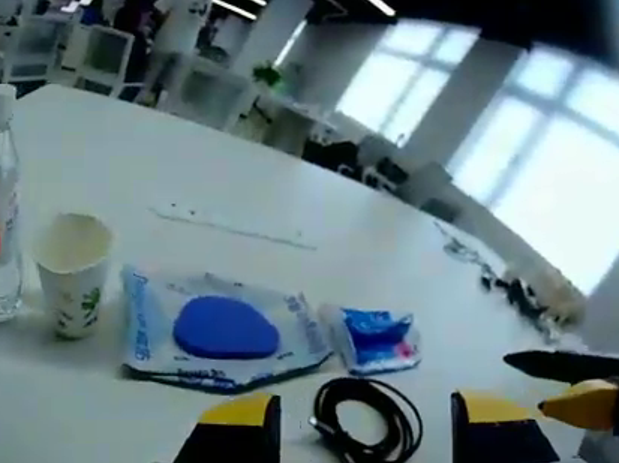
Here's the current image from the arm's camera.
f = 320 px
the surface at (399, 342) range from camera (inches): 16
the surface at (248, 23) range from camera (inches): 184
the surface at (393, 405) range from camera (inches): 12
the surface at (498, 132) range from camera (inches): 93
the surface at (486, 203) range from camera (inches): 93
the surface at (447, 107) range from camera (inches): 113
